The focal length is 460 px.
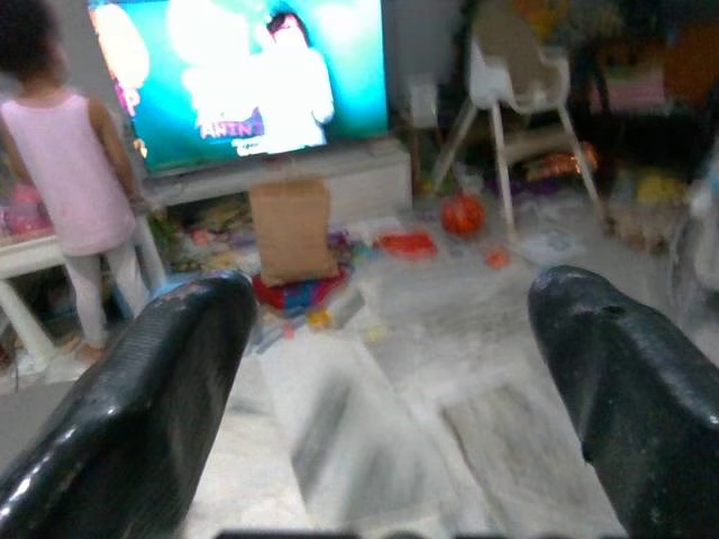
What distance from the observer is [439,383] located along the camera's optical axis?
118.6cm

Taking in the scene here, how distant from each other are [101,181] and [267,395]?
699 millimetres

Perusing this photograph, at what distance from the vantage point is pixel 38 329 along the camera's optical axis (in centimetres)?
135.5

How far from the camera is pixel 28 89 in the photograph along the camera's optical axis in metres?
1.073

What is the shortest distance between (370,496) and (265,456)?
0.844ft

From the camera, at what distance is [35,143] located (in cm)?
108.0

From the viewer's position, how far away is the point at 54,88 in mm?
1096

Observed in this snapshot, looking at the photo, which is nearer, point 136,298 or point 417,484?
point 417,484

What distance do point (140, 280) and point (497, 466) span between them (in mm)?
1065

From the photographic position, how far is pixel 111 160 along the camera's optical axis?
121.2 cm

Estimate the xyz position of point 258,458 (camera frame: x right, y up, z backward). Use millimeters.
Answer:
(-234, -428, -1028)

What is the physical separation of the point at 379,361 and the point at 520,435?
413 millimetres

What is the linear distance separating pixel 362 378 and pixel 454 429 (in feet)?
0.920

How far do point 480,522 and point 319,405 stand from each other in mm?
455

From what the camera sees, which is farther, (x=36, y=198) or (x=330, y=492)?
(x=36, y=198)

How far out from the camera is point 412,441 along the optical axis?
1.036m

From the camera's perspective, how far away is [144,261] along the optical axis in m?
1.435

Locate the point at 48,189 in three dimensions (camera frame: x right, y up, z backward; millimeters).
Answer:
(-775, 194, -1130)

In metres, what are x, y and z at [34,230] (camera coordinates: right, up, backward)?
(-0.910, 0.103, -1.268)

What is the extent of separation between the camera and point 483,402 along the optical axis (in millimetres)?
1118

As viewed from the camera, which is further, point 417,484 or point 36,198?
point 36,198
